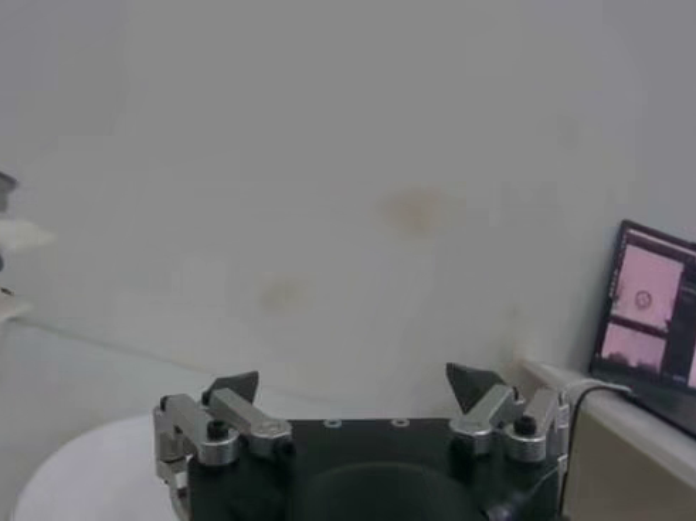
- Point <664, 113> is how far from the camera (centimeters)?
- 75.8 cm.
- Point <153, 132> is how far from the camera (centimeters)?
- 64.8 cm.
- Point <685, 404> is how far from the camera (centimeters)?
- 68.6 cm.
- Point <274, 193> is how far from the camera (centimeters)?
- 67.0 cm.
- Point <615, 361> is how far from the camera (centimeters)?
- 73.8 cm.
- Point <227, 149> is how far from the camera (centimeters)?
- 65.8 cm.
